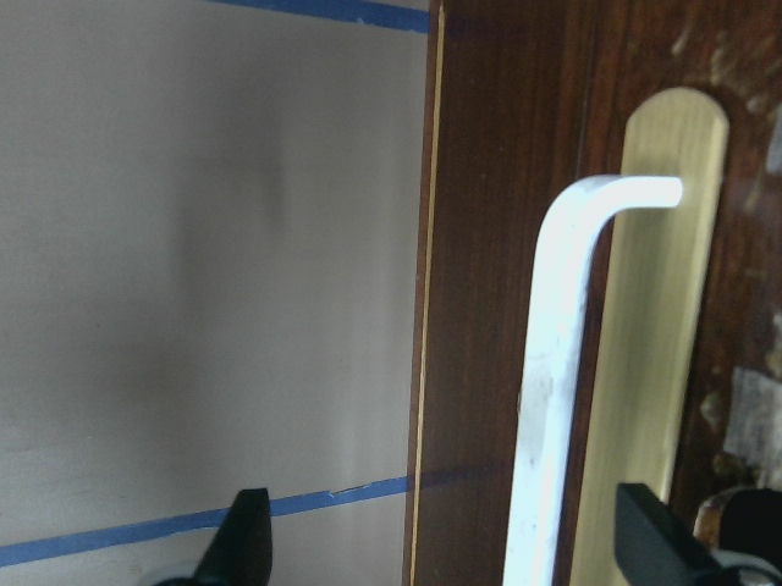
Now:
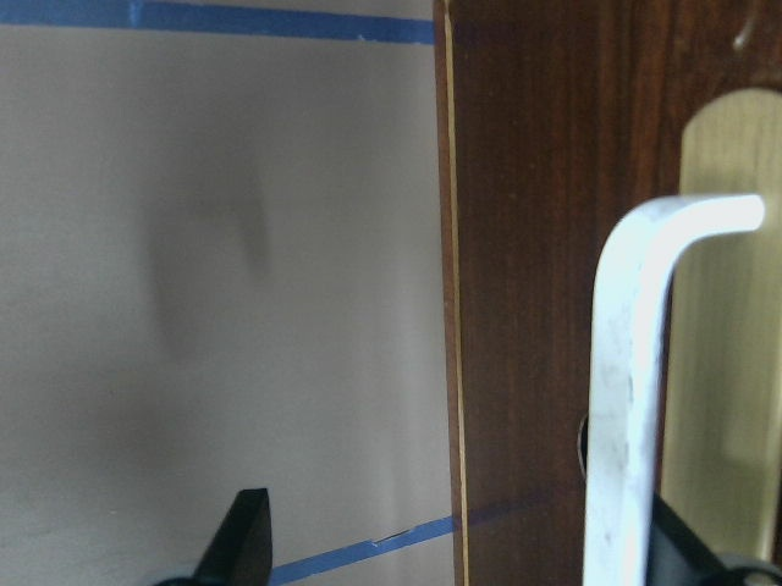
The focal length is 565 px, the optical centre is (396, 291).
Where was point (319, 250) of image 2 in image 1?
[304, 214]
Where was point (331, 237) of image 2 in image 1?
[316, 203]
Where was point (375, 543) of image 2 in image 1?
[332, 494]
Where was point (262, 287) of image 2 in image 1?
[247, 242]
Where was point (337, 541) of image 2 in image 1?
[297, 488]
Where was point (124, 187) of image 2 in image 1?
[128, 134]
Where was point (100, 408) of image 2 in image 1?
[87, 338]
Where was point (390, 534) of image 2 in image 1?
[347, 487]
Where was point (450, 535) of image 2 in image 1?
[402, 495]
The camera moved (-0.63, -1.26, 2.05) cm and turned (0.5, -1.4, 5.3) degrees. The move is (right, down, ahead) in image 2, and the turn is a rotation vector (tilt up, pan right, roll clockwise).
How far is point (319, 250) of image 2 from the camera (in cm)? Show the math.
Same point in image 1: (304, 214)
Lens distortion: small
With the camera's turn undone = (304, 214) rotated by (-0.5, 1.4, -5.3) degrees = (312, 227)
Parallax in y = 227 - 250 = -23 px
Pixels from centre = 227 - 291 = -64 px
Depth = (focal length * move down - pixels from centre * move ahead) / parallax = (565 * (-1.26) - (-64) * 2.05) / (-23) = (-711.9 - (-131.2)) / (-23) = -580.7 / (-23) = 25.2 cm
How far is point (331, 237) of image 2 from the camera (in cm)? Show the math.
Same point in image 1: (316, 203)
Lens distortion: small
With the camera's turn undone = (316, 203) rotated by (-0.5, 1.4, -5.3) degrees = (323, 215)
Parallax in y = 215 - 237 = -22 px
Pixels from centre = 215 - 291 = -76 px
Depth = (focal length * move down - pixels from centre * move ahead) / parallax = (565 * (-1.26) - (-76) * 2.05) / (-22) = (-711.9 - (-155.8)) / (-22) = -556.1 / (-22) = 25.3 cm
